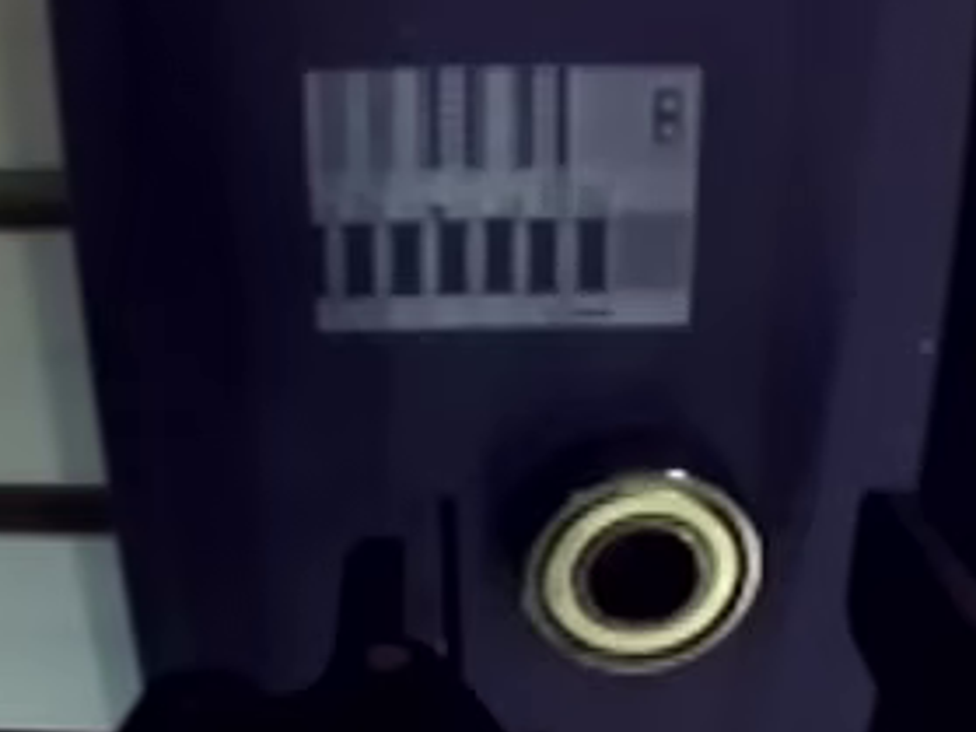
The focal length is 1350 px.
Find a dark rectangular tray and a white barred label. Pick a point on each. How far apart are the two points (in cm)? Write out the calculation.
Dark rectangular tray: at (215, 264), depth ≈ 17.4 cm
White barred label: at (501, 197), depth ≈ 17.1 cm
Gap in the image plane ≈ 3.8 cm
Depth gap = 17.4 − 17.1 = 0.3 cm
Distance = √(gap in the image plane² + depth gap²) = √(3.8² + 0.3²) = 3.8 cm
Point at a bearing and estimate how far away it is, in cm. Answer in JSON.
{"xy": [641, 569], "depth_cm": 19.1}
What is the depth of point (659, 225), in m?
0.173
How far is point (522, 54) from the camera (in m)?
0.162
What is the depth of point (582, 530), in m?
0.182
